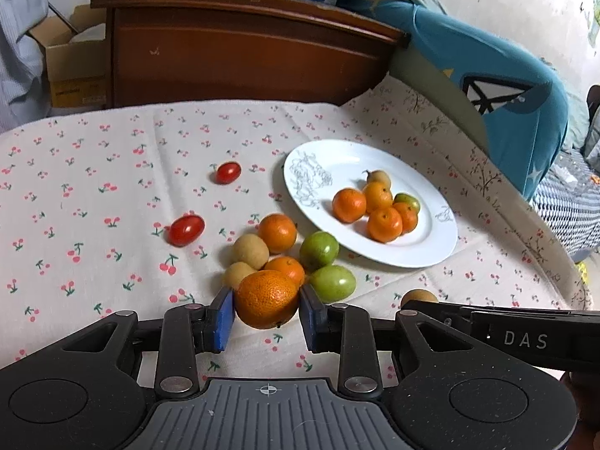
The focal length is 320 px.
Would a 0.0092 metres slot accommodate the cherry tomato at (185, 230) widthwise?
Nope.
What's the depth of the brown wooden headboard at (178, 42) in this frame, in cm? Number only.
37.9
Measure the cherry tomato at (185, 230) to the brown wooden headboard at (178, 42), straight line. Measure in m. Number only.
0.300
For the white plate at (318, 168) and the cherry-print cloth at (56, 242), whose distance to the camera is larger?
white plate
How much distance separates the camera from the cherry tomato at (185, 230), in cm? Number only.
23.2
